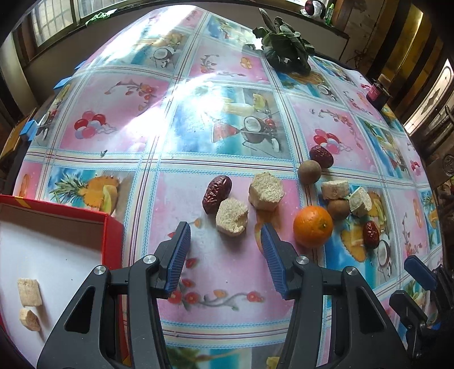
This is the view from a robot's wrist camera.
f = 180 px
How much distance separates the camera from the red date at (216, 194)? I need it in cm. approx. 13.0 cm
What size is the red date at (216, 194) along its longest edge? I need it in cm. approx. 3.2 cm
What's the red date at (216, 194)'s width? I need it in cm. approx. 1.7 cm
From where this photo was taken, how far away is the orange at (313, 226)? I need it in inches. approx. 4.5 in
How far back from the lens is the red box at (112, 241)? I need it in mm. approx. 100 mm
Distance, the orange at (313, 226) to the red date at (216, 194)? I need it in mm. approx. 76 mm
